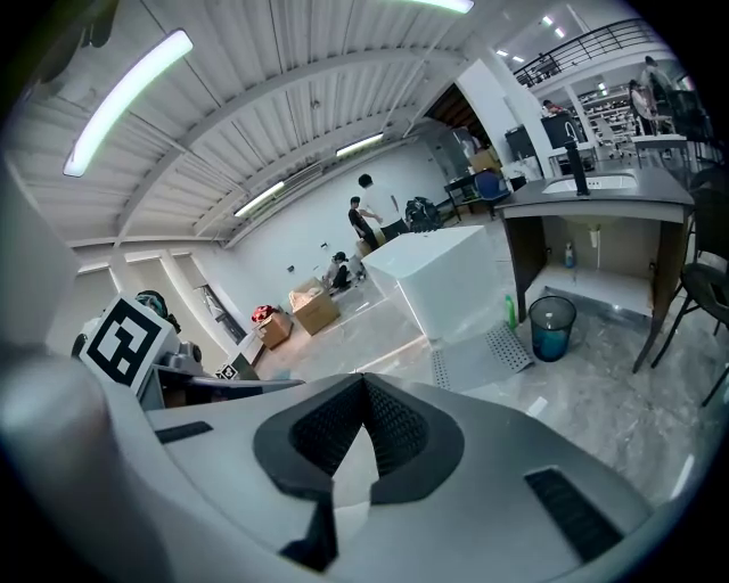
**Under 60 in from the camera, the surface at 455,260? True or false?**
true

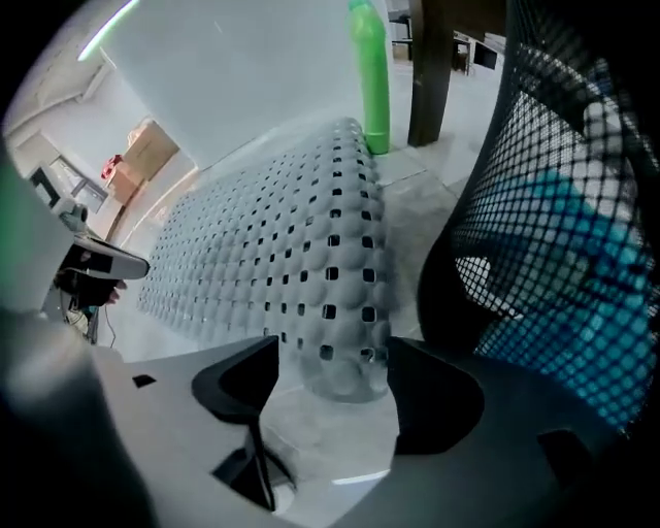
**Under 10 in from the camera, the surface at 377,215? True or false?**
true

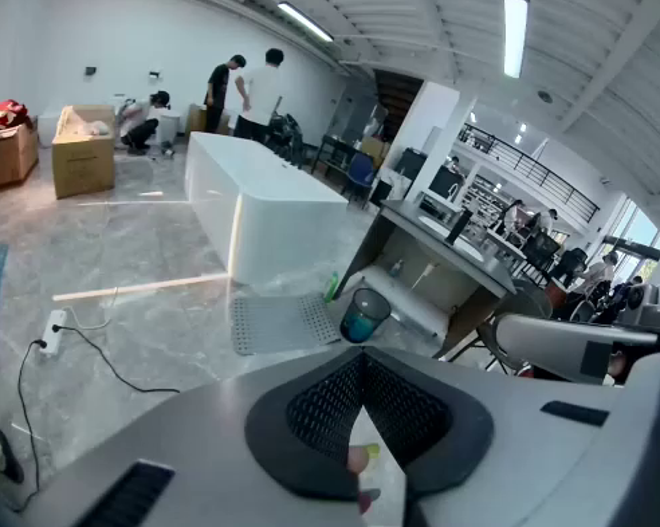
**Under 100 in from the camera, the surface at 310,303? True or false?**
true

